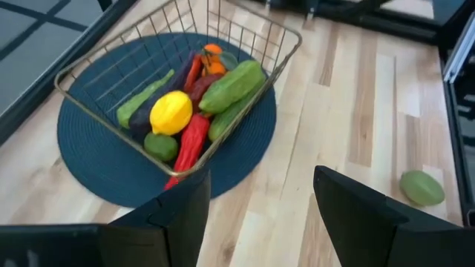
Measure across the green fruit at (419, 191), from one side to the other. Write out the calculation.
Physical span ≈ 4.4 cm
Edges: (414, 201), (430, 176)
Span in pixels = √((430 - 414)² + (201 - 176)²) = 30 px
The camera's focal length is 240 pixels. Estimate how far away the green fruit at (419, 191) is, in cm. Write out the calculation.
Depth = focal length × physical span / span in pixels = 240 × 4.4 / 30 = 35.2 cm
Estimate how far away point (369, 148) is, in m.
0.422
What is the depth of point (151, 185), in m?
0.365
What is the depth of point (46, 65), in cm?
153.0
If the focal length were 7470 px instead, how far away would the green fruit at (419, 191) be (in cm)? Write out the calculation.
Depth = focal length × physical span / span in pixels = 7470 × 4.4 / 30 = 1095.6 cm
